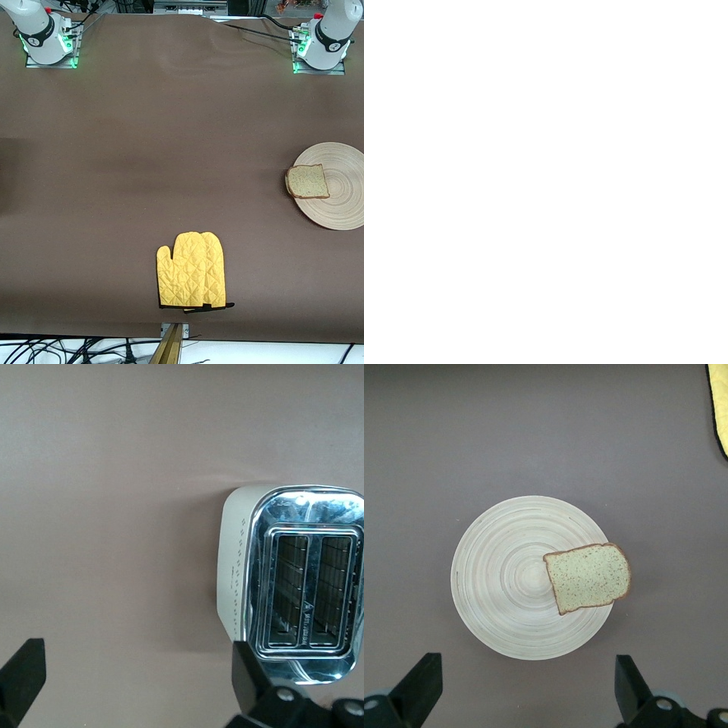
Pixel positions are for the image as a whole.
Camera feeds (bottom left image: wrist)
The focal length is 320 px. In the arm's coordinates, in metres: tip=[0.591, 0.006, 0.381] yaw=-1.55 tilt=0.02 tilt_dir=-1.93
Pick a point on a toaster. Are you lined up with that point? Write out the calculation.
Toaster: pixel (304, 584)
Going straight down, the gripper lands at: (149, 538)
Offset right in the picture ≈ 0.189 m
Offset up in the picture ≈ -0.032 m
Picture right, in the arm's axes = (cos(yaw), sin(yaw)) = (cos(-1.55), sin(-1.55)) = (0.021, -1.000)
Picture up, in the arm's axes = (-sin(yaw), cos(yaw)) = (1.000, 0.021)
Move = offset right * picture right + offset up * picture up = 0.189 * (0.021, -1.000) + (-0.032) * (1.000, 0.021) = (-0.028, -0.190) m
New position = tip + move = (0.591, 0.006) + (-0.028, -0.190) = (0.563, -0.184) m
Length of the move = sqrt((-0.028)^2 + (-0.190)^2) = 0.192 m
Lined up (within 0.02 m)? 0.192 >= 0.02, so no
